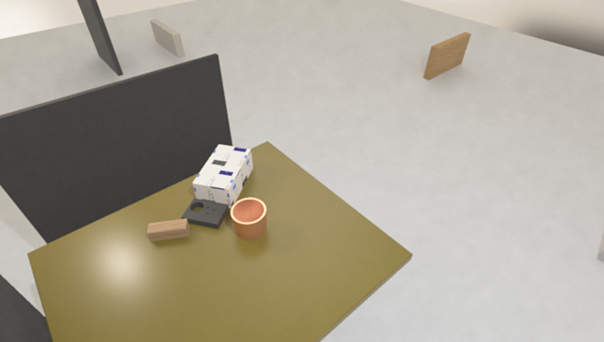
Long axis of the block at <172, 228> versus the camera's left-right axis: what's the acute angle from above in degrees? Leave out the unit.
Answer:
11
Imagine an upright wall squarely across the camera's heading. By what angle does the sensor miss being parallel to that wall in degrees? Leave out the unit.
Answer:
41
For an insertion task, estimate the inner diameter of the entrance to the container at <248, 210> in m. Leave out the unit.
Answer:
0.087
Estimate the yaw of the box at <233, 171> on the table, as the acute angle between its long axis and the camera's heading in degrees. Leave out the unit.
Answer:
13
